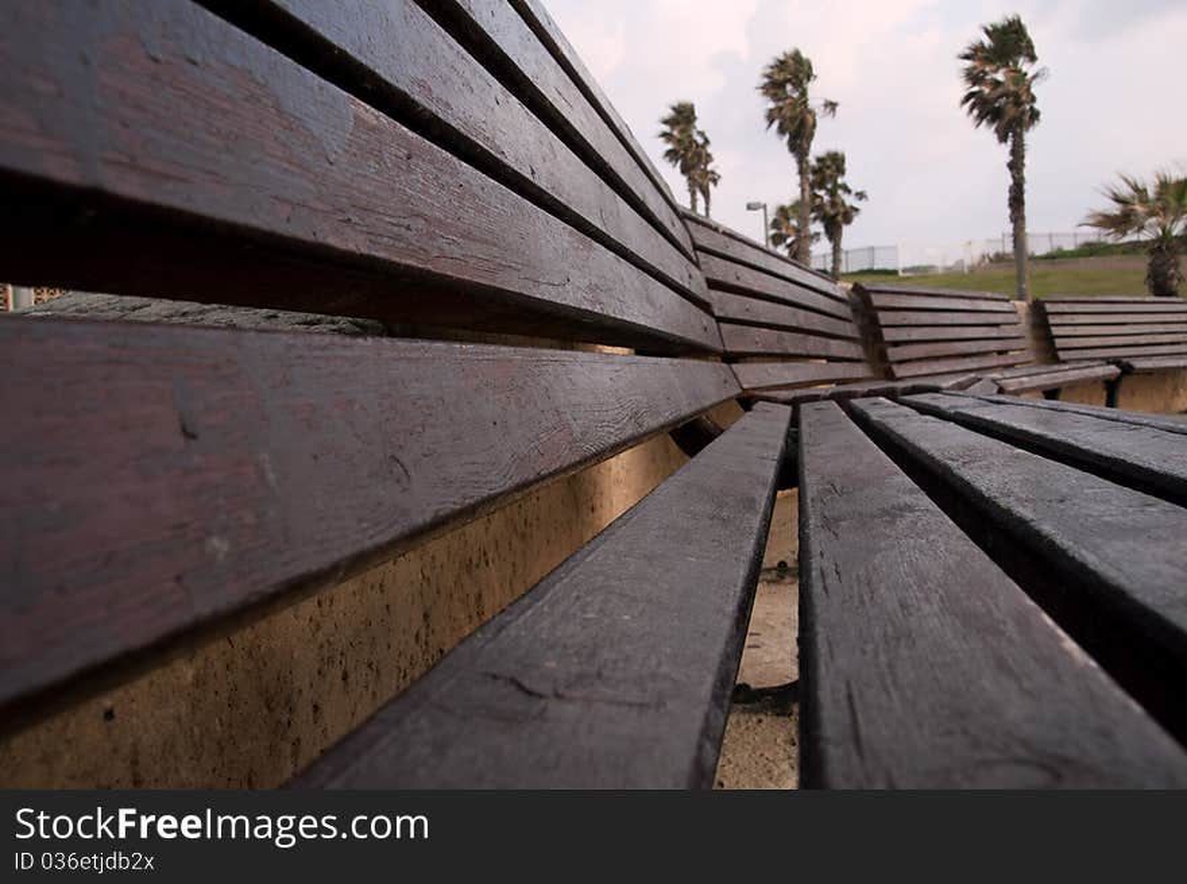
Of the distant bench near (965, 340) and the wooden bench near (785, 324), the lower depth value goes to the wooden bench.
The vector from the distant bench near (965, 340) to the wooden bench near (785, 324) has a length of 2.31 meters.
